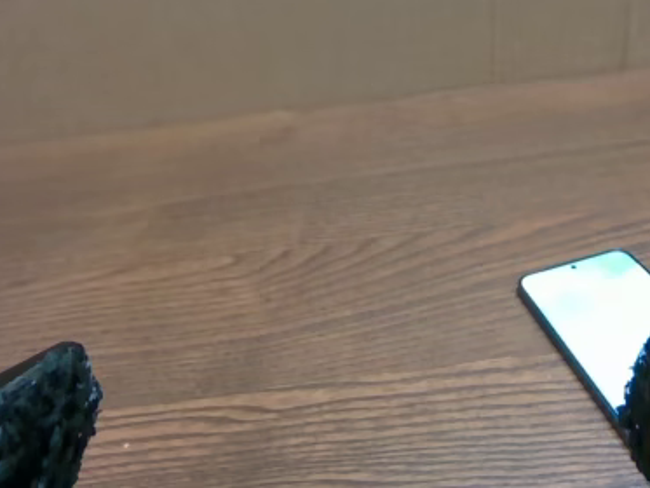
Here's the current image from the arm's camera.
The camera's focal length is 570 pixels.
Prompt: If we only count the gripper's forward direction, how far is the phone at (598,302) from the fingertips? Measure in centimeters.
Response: 18.5 centimeters

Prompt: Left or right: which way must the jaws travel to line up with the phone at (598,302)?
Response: Right

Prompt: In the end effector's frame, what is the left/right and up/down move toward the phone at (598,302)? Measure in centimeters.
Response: Right: 12.8 centimeters, down: 13.2 centimeters

